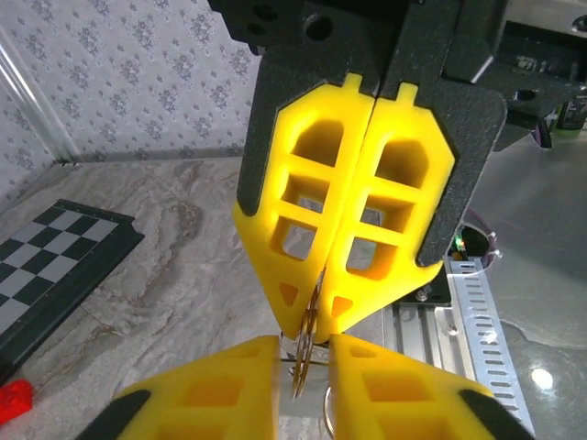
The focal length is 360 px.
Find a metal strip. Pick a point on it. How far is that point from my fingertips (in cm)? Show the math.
Where the fingertips would meet: at (303, 355), depth ≈ 9.3 cm
Metal strip: at (23, 89), depth ≈ 74.9 cm
Ahead = object depth − fingertip depth = 74.9 − 9.3 = 65.6 cm
Right of the fingertips ≈ -57.9 cm
Down from the fingertips ≈ -31.2 cm
Straight-line distance = √(ahead² + right² + down²) = √(65.6² + (-57.9)² + (-31.2)²) = 92.9 cm
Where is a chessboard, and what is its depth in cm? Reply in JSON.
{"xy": [56, 260], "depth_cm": 51.0}
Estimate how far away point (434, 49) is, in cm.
7.1
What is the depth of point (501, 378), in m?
0.362
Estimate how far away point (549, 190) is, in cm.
55.2
